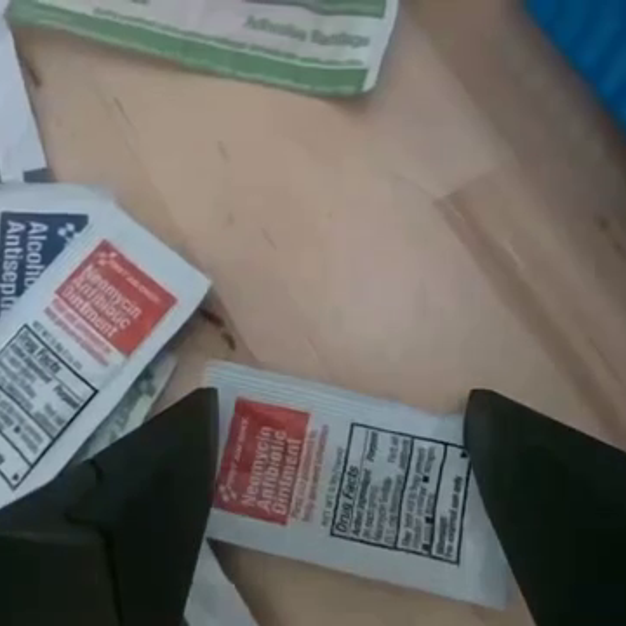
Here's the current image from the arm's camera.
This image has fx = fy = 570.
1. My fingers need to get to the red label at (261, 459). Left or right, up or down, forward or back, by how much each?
left: 15 millimeters, then down: 3 millimeters, then back: 12 millimeters
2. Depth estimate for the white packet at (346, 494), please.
98 millimeters
